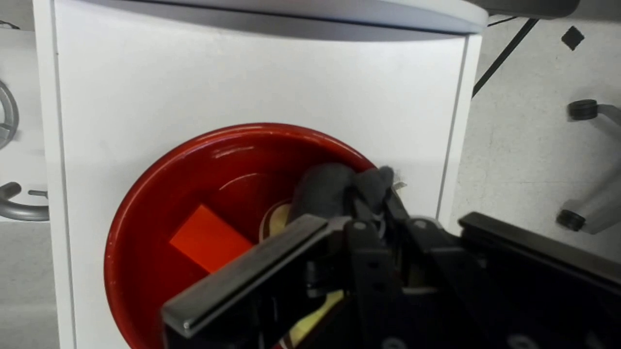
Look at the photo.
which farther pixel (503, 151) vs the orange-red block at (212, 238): pixel (503, 151)
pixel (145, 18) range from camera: 7.9 inches
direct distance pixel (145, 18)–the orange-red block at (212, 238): 5.2 inches
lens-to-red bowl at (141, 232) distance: 7.8 inches
